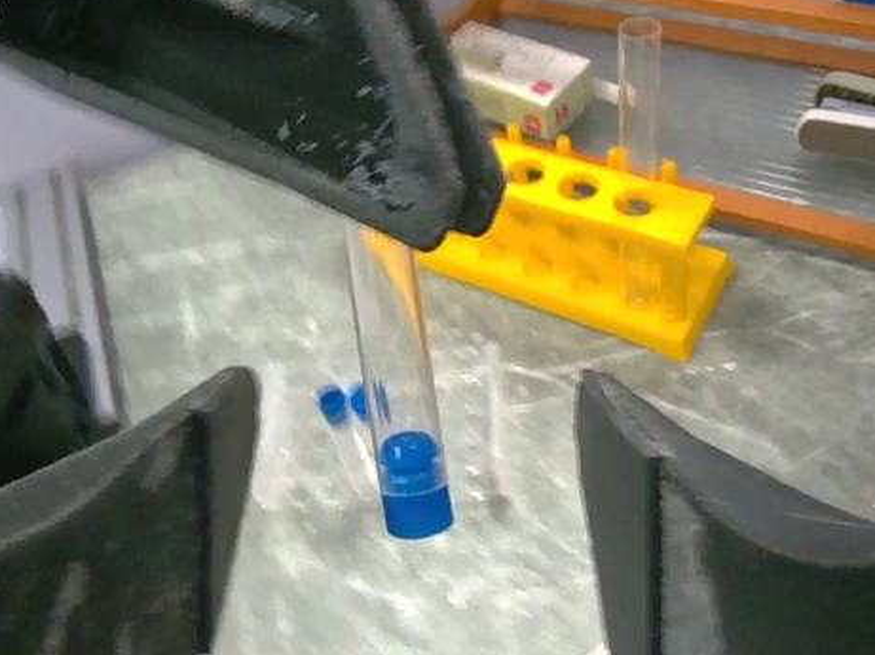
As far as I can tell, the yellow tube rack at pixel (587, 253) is 46 cm from the camera.
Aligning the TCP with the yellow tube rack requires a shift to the right.
